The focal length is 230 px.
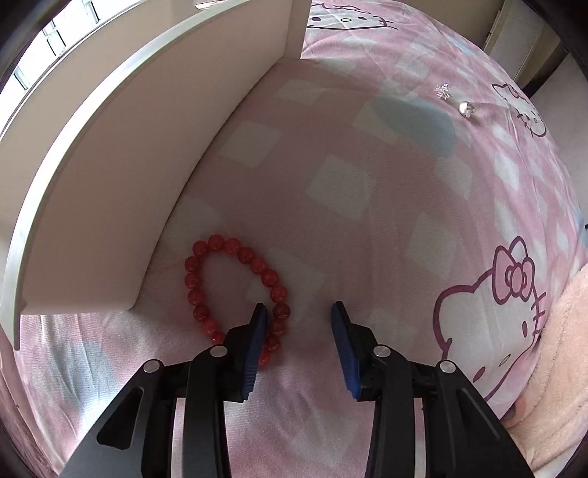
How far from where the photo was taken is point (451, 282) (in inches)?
4.82

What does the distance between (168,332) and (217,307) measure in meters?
0.034

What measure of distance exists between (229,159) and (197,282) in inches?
3.17

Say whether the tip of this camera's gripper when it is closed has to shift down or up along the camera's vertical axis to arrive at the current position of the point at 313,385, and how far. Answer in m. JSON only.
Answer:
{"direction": "down", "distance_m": 0.035}

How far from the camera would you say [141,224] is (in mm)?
97

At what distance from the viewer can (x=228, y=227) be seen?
0.406 ft

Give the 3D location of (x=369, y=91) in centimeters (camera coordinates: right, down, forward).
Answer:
(6.6, -14.6, 15.7)

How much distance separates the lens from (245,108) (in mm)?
147

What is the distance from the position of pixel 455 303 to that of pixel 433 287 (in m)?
0.022

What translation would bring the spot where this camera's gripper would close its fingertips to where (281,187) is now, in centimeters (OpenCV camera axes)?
(-0.9, -7.4, 0.0)

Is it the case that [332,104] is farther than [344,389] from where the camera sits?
Yes

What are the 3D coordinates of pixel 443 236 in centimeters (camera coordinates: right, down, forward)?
(9.9, -1.2, 12.9)

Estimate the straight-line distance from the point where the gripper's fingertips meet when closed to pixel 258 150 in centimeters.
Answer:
10.6

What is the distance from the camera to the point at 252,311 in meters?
0.114

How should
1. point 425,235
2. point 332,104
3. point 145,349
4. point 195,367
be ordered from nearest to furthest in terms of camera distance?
point 195,367, point 145,349, point 425,235, point 332,104

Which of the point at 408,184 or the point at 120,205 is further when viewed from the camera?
the point at 408,184

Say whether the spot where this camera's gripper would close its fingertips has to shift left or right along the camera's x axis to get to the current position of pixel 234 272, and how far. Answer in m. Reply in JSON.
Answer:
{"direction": "left", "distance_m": 0.033}

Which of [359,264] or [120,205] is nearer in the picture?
[120,205]

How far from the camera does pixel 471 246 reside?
12.8cm

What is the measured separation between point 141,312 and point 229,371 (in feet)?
0.259

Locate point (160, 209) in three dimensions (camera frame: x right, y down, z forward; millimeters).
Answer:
(-79, -26, 112)

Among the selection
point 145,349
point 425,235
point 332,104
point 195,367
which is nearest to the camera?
point 195,367

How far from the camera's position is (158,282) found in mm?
114

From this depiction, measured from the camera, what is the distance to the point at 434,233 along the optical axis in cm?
12.9

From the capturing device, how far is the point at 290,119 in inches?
5.68

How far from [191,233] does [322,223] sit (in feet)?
0.251

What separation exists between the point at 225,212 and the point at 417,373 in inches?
4.91
